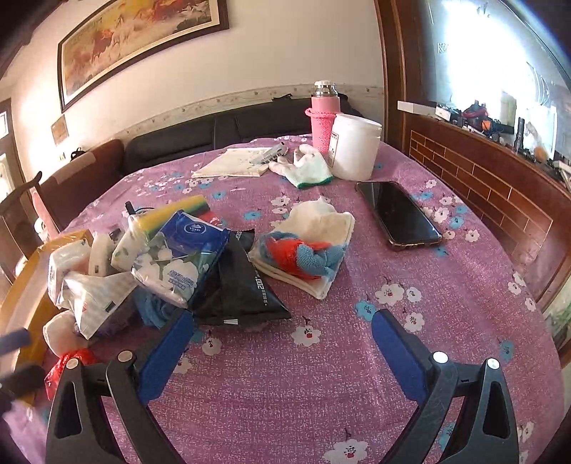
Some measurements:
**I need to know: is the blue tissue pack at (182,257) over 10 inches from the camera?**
No.

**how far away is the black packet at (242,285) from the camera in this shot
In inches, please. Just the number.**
6.2

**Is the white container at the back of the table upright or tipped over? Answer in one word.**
Upright

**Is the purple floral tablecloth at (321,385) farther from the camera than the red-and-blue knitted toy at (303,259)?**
No.

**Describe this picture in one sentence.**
Black gripper fingers reach over a table with a purple floral cloth, where packets, soft items, a dark flat device and a white container are spread out in a room with a dark sofa and a framed picture.

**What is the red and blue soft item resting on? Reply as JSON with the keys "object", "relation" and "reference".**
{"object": "red and blue soft item", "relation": "on", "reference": "cream cloth"}

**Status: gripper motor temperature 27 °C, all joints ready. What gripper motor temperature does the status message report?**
27 °C

